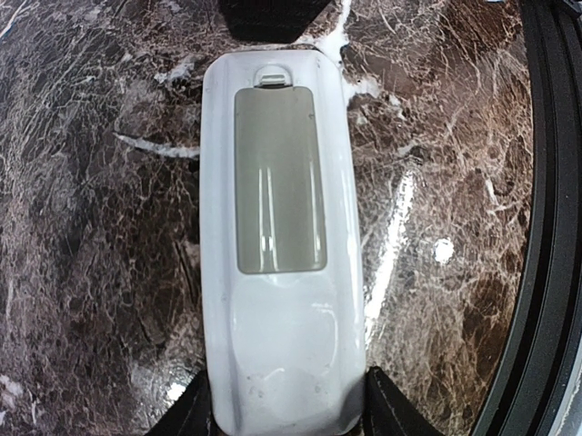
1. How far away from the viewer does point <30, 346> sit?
9.3 cm
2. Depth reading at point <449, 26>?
13.0 cm
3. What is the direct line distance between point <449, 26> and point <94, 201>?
19.2 cm
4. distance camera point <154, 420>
9.2 cm
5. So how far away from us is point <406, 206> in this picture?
11.0 cm
